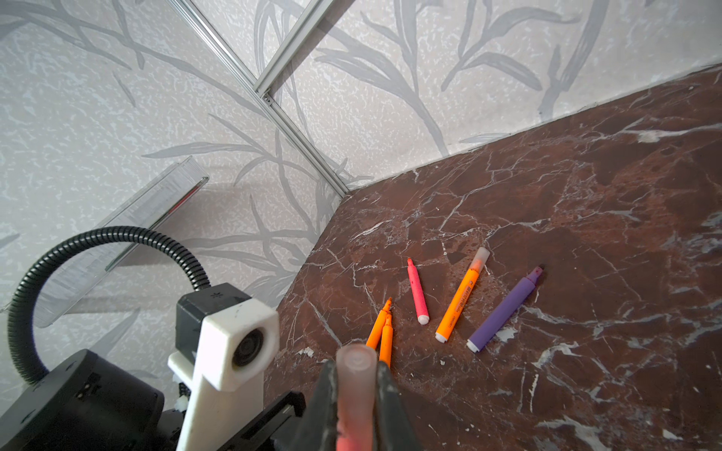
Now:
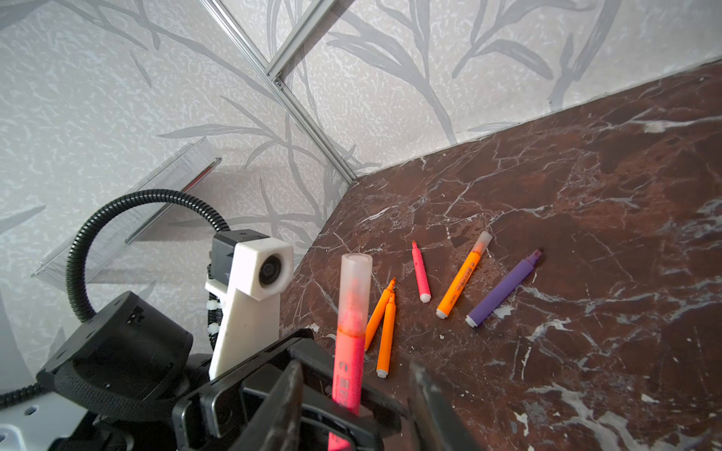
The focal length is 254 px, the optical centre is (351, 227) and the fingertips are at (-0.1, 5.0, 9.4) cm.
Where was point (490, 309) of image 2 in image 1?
[492, 331]
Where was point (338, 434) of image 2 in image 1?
out of view
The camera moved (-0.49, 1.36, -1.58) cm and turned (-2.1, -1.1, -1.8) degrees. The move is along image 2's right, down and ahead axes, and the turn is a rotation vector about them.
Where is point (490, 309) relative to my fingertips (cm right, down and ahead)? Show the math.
Match in image 1: (492, 331)
Lens distortion: small
With the camera's turn undone = (492, 331) rotated by (2.1, 1.1, 1.8) degrees = (493, 326)
Disparity in y = 326 - 309 = 17 px
Pixels from centre = 326 - 227 = 99 px
Depth = (focal length * move down - pixels from centre * move ahead) / disparity = (254 * 1.36 - 99 * (-1.58)) / 17 = (345.44 - (-156.42)) / 17 = 501.86 / 17 = 29.5 cm
Right of the camera ≈ 16.2 cm
Down from the camera ≈ 8.9 cm
Offset = (right, down, depth) - fingertips = (16.2, 8.9, 29.5) - (-0.1, 5.0, 9.4) = (16.3, 3.9, 20.1) cm
Is that point where the fingertips would close? no
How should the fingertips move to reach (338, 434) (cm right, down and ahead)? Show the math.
Match in image 1: out of view, so can't triangulate
Depth by eye ≈ 12.2 cm
Right of the camera ≈ -0.6 cm
Down from the camera ≈ 9.3 cm
Offset = (right, down, depth) - fingertips = (-0.6, 9.3, 12.2) - (-0.1, 5.0, 9.4) = (-0.5, 4.3, 2.8) cm
Is that point where the fingertips would close? no
